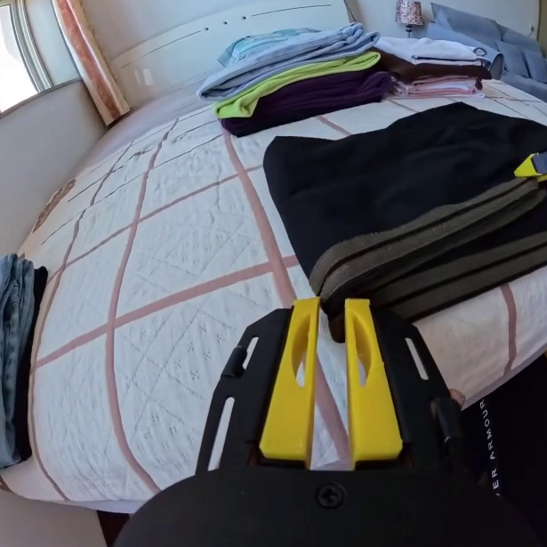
Can you tell how far pixel x=146, y=130 is from the camera? Roughly is fine. Tell me briefly.
Answer: The picture puts pixel x=146, y=130 at a depth of 117 cm.
Can you tell how far pixel x=104, y=262 is from the camera? Roughly is fine. Tell me briefly.
Answer: The picture puts pixel x=104, y=262 at a depth of 45 cm.
Can you tell how far pixel x=258, y=106 is from the camera? Roughly is fine. Tell me briefly.
Answer: The picture puts pixel x=258, y=106 at a depth of 58 cm.
